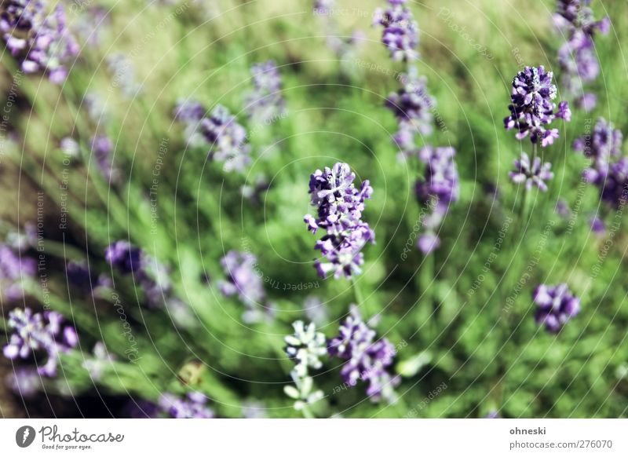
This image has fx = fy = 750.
Give the depth of the blooming lavender sprig at [339, 220] relative to the camera. (Unit: millimetres) Answer in a sentence.
The camera is 277 millimetres from the blooming lavender sprig at [339, 220].
Check whether the distance from the camera to point [286, 389] is below 790 millimetres. (Y/N)
Y
Distance from the blooming lavender sprig at [339, 220] to point [473, 198] in millimetres? Answer in a sentence.
They're about 96 millimetres apart.
